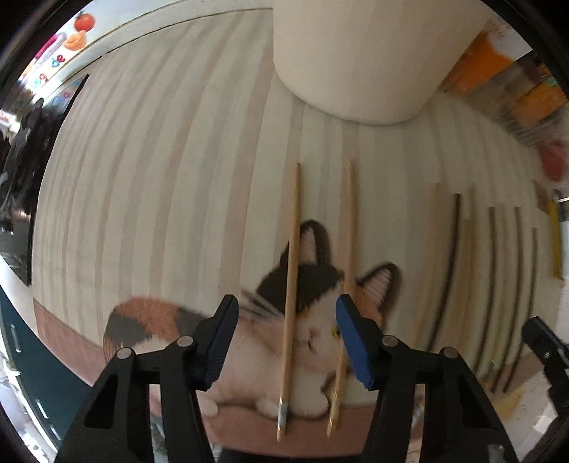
Operator: Pixel (450, 309): how much farther than pixel (386, 366)?
Options: 12.3cm | 8.2cm
Robot: 8.2cm
Operator: How far does pixel (253, 415) lie from the point of view of this shot?
Options: 32.2cm | 21.1cm | 13.8cm
Robot: 13.8cm
Operator: How far is pixel (147, 174) from where the picture was taken?
Options: 114.1cm | 15.7cm | 58.9cm | 30.4cm
Robot: 15.7cm
Operator: So how far away from us is pixel (417, 287) in this picture?
Options: 14.6cm | 28.6cm
Robot: 14.6cm
Operator: Would you say pixel (229, 162) sits under 30cm away from the camera?
Options: Yes | No
Robot: Yes
Operator: Pixel (225, 388) — depth?
Options: 14.0cm | 6.9cm | 3.4cm | 1.7cm
Robot: 14.0cm
